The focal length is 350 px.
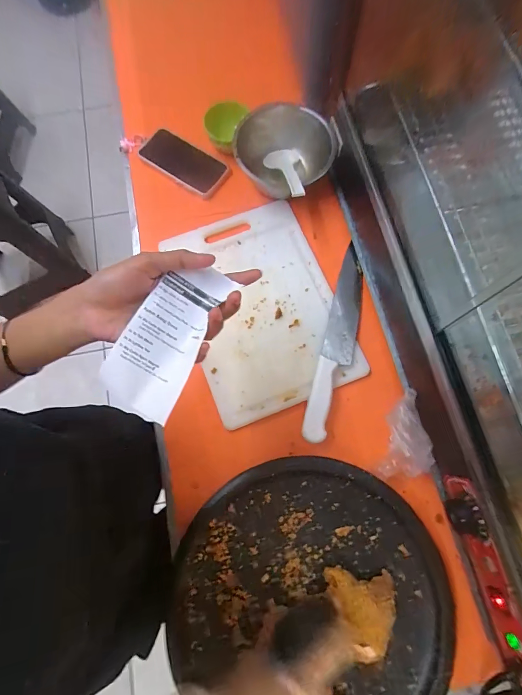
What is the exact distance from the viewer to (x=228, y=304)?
29.8 cm

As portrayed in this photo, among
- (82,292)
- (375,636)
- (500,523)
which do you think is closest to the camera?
(82,292)

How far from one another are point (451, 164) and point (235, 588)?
0.66 metres

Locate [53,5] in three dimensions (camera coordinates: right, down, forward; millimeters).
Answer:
(-868, -1428, 1469)

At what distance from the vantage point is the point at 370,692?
0.42 meters

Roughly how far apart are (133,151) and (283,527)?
0.68 m

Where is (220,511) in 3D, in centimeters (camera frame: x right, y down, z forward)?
(-5.3, 21.5, 46.1)

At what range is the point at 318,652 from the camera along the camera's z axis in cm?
34.2

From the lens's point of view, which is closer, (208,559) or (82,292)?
(82,292)

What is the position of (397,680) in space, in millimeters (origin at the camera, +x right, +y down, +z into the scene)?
(162, 395, 417)

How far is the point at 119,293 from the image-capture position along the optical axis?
307mm

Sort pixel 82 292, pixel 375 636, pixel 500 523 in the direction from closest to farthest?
pixel 82 292 → pixel 375 636 → pixel 500 523

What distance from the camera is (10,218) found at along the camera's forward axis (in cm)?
105.2

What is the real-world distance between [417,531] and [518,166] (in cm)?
53.5

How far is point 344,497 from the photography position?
47.3 centimetres

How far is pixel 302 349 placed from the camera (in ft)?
1.84

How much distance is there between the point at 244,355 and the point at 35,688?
44.2cm

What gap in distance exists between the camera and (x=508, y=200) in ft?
1.51

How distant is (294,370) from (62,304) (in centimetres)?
33.9

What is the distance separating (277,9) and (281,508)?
25.09 inches

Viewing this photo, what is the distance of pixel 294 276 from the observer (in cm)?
59.9

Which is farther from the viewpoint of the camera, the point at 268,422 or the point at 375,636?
the point at 268,422
